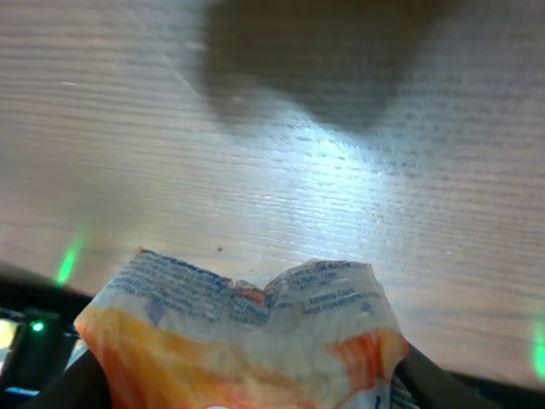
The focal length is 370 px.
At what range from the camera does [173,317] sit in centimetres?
7.1

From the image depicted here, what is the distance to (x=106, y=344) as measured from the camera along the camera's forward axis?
6.5 centimetres

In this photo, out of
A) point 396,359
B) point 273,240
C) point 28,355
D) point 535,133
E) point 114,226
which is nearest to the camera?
point 396,359

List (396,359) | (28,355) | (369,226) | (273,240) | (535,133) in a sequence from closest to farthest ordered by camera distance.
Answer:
1. (396,359)
2. (535,133)
3. (369,226)
4. (273,240)
5. (28,355)

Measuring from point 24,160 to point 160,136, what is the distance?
0.07 m

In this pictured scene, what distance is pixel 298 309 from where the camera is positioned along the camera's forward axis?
3.16 inches

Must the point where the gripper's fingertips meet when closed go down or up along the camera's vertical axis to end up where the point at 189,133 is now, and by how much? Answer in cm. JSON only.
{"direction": "up", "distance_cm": 5.6}

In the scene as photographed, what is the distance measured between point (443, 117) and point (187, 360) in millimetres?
77

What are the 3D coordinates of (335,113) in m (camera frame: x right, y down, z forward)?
(0.015, -0.023, 0.093)

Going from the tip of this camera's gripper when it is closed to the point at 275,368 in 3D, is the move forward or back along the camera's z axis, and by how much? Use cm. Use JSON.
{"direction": "back", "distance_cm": 2.6}

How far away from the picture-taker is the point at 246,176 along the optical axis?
0.12m

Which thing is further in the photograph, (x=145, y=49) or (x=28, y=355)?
(x=28, y=355)

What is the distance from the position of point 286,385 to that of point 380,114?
0.06 m

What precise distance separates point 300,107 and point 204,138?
0.105 feet

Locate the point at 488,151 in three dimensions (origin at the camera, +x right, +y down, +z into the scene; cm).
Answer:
(5.4, -1.3, 9.7)

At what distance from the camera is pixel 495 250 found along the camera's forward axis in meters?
0.14

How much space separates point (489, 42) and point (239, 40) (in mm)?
48

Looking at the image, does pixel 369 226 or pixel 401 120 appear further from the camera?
pixel 369 226

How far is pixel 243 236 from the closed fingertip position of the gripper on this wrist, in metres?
0.08

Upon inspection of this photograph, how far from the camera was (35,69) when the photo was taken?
95 mm

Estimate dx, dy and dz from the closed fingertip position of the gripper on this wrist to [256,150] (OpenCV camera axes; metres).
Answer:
(0.004, -0.051, 0.017)

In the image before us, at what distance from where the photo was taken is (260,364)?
6.9cm

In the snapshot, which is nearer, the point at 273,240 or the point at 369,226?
the point at 369,226

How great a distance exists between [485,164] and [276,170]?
57mm

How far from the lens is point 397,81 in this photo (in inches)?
3.25

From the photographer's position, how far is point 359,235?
5.82 inches

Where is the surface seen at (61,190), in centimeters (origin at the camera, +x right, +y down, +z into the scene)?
(-9.6, -0.6, 15.9)
